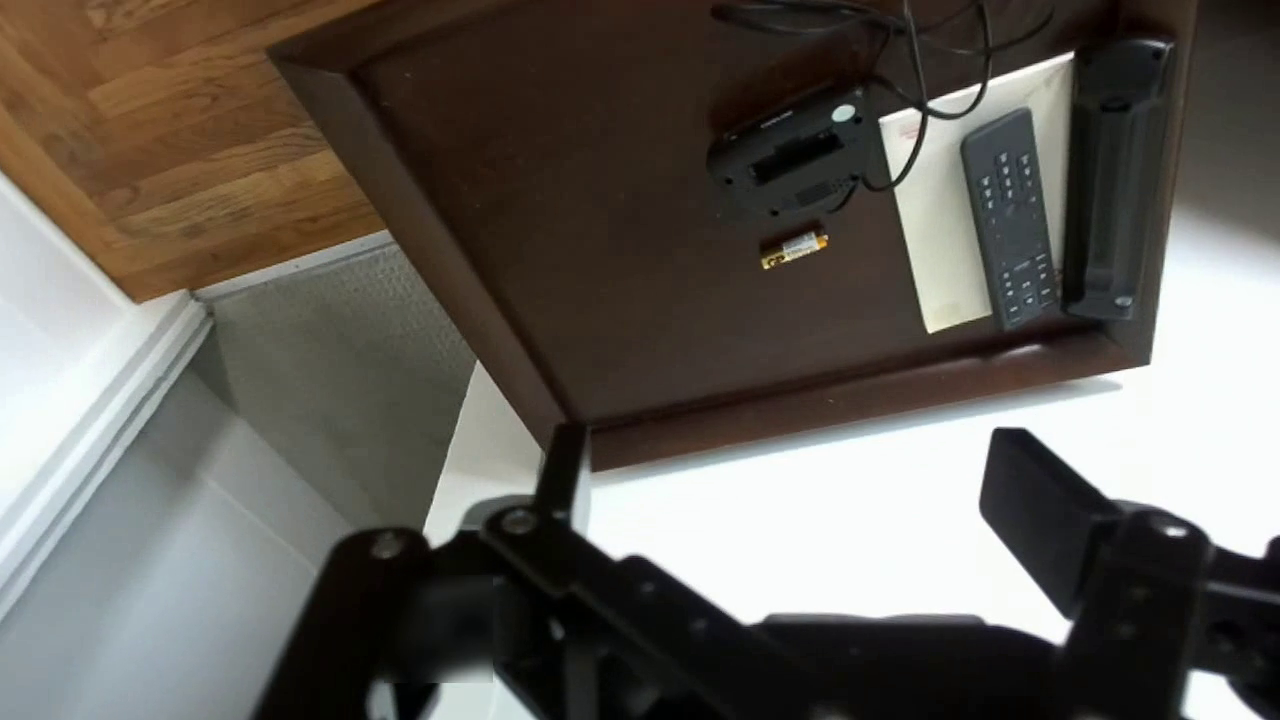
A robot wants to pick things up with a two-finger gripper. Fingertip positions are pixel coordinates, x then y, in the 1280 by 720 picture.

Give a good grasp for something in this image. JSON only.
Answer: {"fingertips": [[954, 231], [1055, 197]]}

